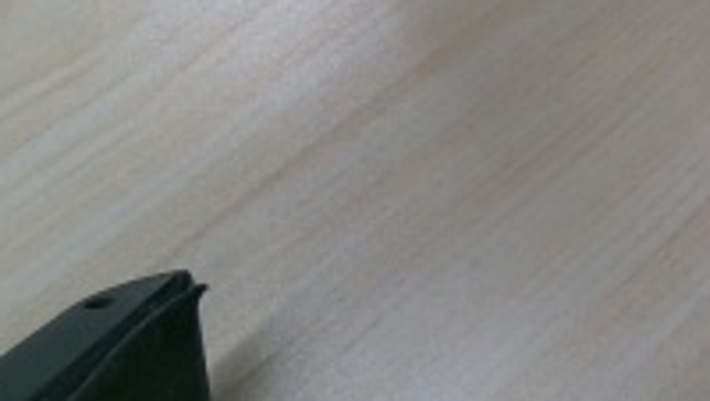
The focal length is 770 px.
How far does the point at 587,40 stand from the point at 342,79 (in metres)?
0.04

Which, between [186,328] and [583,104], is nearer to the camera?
[186,328]

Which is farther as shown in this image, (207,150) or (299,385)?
(207,150)

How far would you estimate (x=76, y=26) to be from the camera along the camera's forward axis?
143mm

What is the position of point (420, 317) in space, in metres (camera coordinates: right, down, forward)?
(0.009, 0.016, 0.105)

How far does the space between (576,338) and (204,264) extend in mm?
54

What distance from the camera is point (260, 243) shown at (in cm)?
11.6

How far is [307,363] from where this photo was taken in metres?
0.10

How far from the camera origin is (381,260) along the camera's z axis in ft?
0.36

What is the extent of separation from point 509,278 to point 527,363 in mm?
13

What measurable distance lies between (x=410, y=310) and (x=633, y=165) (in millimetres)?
40

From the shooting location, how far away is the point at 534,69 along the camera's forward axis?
12.4cm

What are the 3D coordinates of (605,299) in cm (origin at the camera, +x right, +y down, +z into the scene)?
(3.5, 1.4, 10.2)

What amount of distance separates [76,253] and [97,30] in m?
0.04

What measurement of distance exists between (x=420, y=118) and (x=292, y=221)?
0.084 feet

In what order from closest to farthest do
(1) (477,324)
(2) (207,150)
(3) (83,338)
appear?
(3) (83,338), (1) (477,324), (2) (207,150)

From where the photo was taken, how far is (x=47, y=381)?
6.8 centimetres

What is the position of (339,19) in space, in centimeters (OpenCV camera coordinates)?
(-0.2, -3.1, 13.6)

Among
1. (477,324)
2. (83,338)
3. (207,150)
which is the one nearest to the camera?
(83,338)

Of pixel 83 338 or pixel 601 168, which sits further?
pixel 601 168

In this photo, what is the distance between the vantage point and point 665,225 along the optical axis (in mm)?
106

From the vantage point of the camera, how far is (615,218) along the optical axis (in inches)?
4.25

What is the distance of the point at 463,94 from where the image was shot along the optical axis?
12.4 centimetres
